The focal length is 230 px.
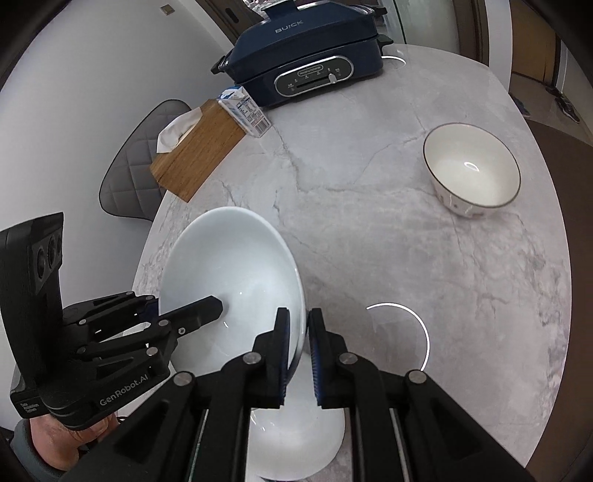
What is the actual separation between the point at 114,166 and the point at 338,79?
76.7cm

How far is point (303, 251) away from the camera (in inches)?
10.71

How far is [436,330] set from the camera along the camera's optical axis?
0.597ft

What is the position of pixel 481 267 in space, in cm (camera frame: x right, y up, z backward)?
(19.3, -1.1, -18.1)

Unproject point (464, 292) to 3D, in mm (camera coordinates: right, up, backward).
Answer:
(168, -35, -181)

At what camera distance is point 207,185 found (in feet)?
1.359

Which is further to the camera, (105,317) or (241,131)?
(241,131)

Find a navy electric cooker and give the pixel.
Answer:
(308, 55)

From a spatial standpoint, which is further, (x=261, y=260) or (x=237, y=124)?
(x=237, y=124)

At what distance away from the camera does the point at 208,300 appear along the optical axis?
15.3 centimetres

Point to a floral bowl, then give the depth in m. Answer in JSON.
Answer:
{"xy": [471, 169], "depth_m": 0.211}

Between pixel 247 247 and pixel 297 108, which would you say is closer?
pixel 247 247

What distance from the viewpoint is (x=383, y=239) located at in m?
0.239

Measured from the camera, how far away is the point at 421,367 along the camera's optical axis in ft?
0.572

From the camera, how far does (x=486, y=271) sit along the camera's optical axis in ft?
0.581

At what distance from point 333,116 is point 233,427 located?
0.431 meters

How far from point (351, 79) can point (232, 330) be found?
0.526 m

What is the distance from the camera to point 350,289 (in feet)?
0.762

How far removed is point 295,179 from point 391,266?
0.617 feet
